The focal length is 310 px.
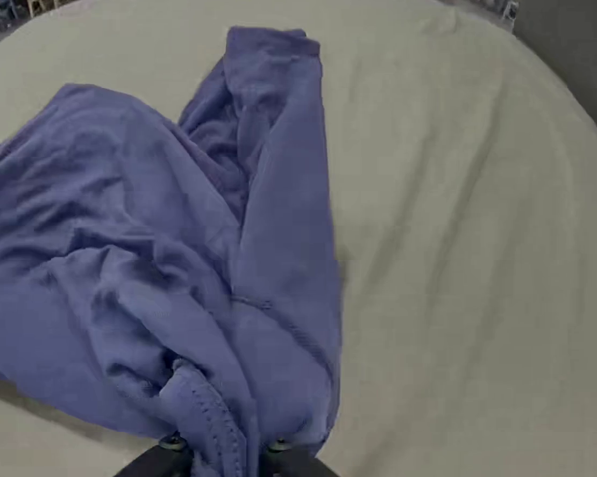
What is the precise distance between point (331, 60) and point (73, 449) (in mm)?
494

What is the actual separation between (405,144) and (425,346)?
0.19 metres

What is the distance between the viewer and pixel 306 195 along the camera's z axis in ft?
0.83

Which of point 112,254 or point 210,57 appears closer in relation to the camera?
point 112,254

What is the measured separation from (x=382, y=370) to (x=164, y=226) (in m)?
0.19

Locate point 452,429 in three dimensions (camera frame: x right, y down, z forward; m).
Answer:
(0.107, 0.113, 0.157)

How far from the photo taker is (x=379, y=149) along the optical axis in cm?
28.1

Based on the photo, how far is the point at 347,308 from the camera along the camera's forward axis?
0.20 m

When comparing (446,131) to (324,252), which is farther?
(446,131)

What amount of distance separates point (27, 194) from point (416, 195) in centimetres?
37.7

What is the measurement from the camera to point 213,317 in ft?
0.63

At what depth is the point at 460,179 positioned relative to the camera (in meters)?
0.28

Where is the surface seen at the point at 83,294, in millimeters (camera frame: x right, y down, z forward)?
(-165, 39, 192)

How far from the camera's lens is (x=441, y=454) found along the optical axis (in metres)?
0.15

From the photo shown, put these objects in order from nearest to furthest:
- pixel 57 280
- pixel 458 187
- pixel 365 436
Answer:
1. pixel 365 436
2. pixel 57 280
3. pixel 458 187

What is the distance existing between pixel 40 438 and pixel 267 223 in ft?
0.77

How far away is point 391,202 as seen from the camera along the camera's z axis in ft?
0.81

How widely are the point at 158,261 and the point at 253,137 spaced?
13.5 cm

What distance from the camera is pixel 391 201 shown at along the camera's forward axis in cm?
24.7

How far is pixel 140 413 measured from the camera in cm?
15.8

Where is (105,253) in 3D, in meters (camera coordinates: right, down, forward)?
(-0.151, 0.007, 0.209)

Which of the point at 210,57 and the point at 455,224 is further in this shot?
the point at 210,57

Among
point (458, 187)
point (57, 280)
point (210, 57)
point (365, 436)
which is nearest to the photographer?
point (365, 436)
